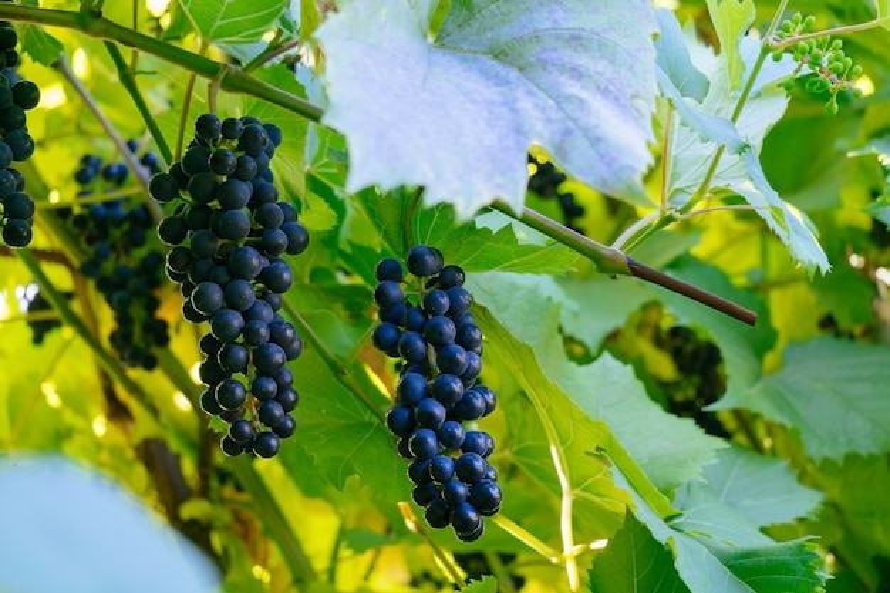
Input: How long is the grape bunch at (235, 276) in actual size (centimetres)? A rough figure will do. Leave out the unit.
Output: 16
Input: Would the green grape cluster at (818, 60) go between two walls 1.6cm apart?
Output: Nope
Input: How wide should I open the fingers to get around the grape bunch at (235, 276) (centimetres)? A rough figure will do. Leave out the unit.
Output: 6
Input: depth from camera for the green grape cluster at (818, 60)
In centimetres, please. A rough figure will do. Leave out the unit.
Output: 82
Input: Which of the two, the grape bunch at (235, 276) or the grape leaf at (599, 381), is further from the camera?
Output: grape leaf
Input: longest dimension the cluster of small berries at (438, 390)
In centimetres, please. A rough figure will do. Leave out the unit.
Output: 14
